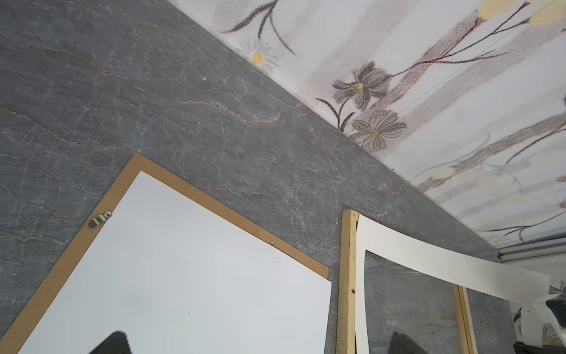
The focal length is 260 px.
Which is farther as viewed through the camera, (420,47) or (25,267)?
(420,47)

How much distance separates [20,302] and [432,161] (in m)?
0.717

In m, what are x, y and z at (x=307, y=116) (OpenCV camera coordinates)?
(0.045, -0.105, 0.512)

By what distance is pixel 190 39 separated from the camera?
416 millimetres

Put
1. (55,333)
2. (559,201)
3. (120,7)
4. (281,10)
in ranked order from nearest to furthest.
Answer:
(55,333)
(120,7)
(281,10)
(559,201)

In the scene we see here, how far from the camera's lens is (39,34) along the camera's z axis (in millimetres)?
283

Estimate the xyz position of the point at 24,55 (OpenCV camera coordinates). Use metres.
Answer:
(-0.279, -0.123, 0.266)

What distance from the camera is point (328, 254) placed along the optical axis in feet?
1.331

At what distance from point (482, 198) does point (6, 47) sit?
918mm

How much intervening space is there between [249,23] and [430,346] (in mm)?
611

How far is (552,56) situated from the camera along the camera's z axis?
17.57 inches

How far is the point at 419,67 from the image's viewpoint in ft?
1.587

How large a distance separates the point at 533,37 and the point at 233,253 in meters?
0.525

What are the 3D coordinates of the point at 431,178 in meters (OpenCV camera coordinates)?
(0.357, 0.006, 0.666)

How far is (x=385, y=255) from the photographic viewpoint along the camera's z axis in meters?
0.482

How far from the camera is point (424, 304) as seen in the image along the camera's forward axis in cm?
49.5

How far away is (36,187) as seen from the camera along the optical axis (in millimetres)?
225

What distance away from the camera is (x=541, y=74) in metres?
0.468

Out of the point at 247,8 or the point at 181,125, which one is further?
the point at 247,8

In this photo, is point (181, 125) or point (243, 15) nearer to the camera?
point (181, 125)

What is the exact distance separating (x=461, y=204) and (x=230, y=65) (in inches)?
26.08

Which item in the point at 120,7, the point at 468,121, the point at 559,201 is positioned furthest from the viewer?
the point at 559,201

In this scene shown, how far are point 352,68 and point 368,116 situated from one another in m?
0.109
